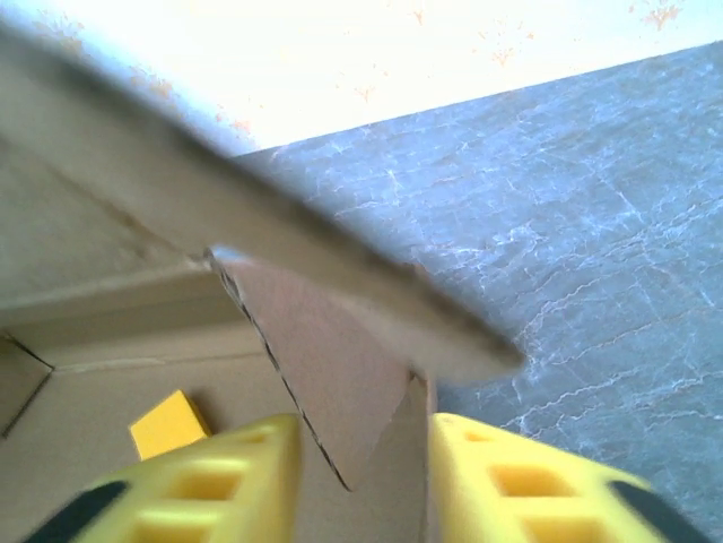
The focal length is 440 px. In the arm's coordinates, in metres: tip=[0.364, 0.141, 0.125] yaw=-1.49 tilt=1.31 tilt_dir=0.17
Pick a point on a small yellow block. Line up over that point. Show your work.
Small yellow block: at (172, 424)
Spot straight below the gripper: below the image
Gap right in the image ≈ -0.133 m
Gap up in the image ≈ 0.069 m
Image right, in the arm's axes = (cos(yaw), sin(yaw)) = (cos(-1.49), sin(-1.49)) = (0.081, -0.997)
Image up, in the arm's axes = (-sin(yaw), cos(yaw)) = (0.997, 0.081)
Move = gap right * image right + gap up * image up = -0.133 * (0.081, -0.997) + 0.069 * (0.997, 0.081) = (0.058, 0.138) m
Target = tip + move = (0.364, 0.141) + (0.058, 0.138) = (0.422, 0.279) m
Distance to move = sqrt(0.058^2 + 0.138^2) = 0.150 m
Lined up before the move (within 0.02 m)? 0.150 >= 0.02, so no
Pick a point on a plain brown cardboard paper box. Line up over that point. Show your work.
Plain brown cardboard paper box: at (159, 353)
Spot straight below the gripper: below the image
Gap right in the image ≈ -0.169 m
Gap up in the image ≈ 0.128 m
Image right, in the arm's axes = (cos(yaw), sin(yaw)) = (cos(-1.49), sin(-1.49)) = (0.081, -0.997)
Image up, in the arm's axes = (-sin(yaw), cos(yaw)) = (0.997, 0.081)
Move = gap right * image right + gap up * image up = -0.169 * (0.081, -0.997) + 0.128 * (0.997, 0.081) = (0.114, 0.179) m
Target = tip + move = (0.364, 0.141) + (0.114, 0.179) = (0.478, 0.320) m
Distance to move = sqrt(0.114^2 + 0.179^2) = 0.212 m
Lined up before the move (within 0.02 m)? 0.212 >= 0.02, so no
